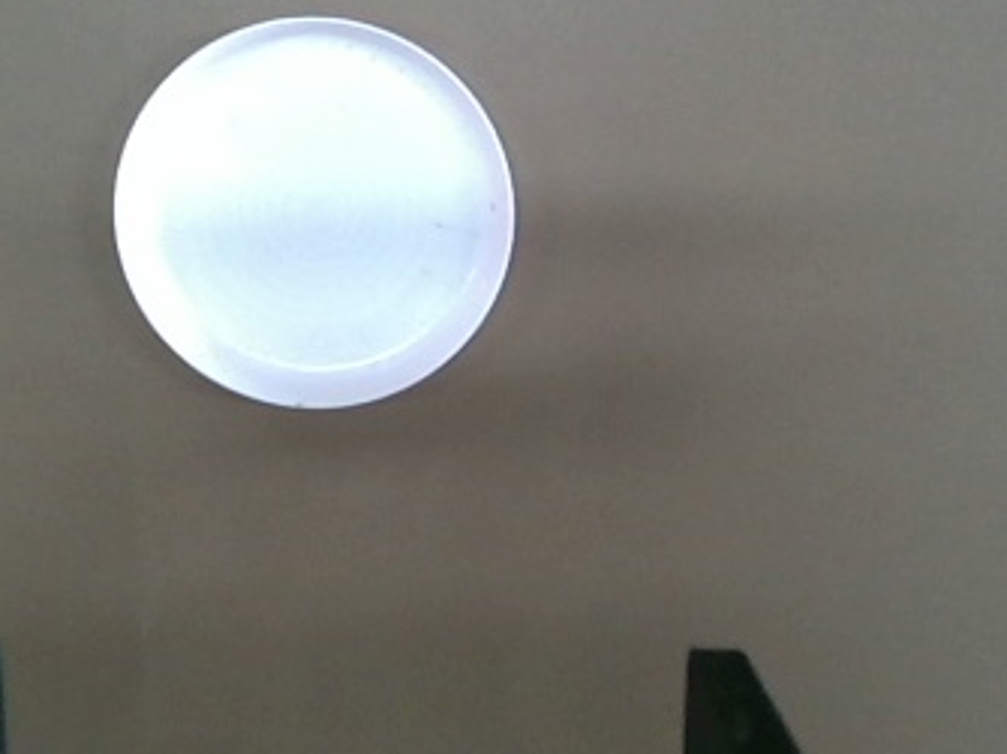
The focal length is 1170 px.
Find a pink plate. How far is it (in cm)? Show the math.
Position in the image: (314, 208)
Edges: (115, 213), (515, 213)
Size in the image = 515 - 115 = 400 px
True size ≈ 18.7 cm
Depth = focal length · true size / size in the image = 1170 · 18.7 / 400 = 54.7 cm
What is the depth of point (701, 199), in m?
0.57
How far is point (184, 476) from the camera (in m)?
0.59
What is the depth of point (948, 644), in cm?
62.1
